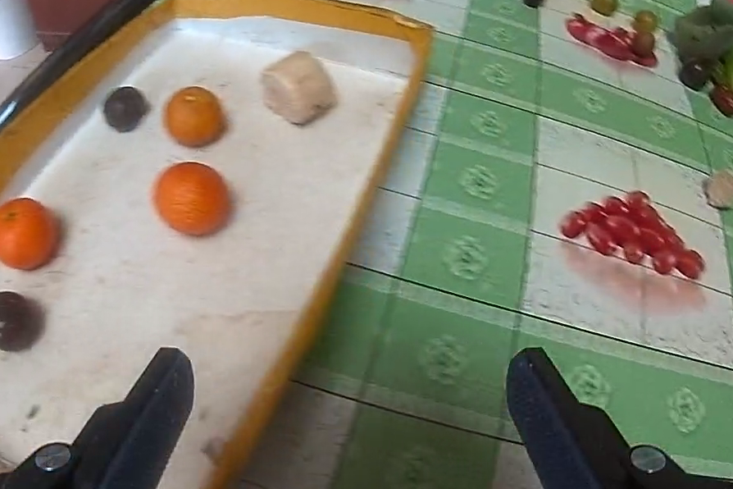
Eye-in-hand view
If a tool sweeps the dark round fruit located at <11, 319> rightward in the camera image, does the dark round fruit located at <11, 319> get closer to the orange located at <193, 200>?
yes
When swapping the orange located at <193, 200> and the dark round fruit located at <11, 319>, which object travels toward the left of the frame: the dark round fruit located at <11, 319> or the orange located at <193, 200>?
the orange
Suppose the image is rotated 180 degrees. Which of the orange located at <193, 200> or the dark round fruit located at <11, 319> would end up nearer the bottom edge?
the orange
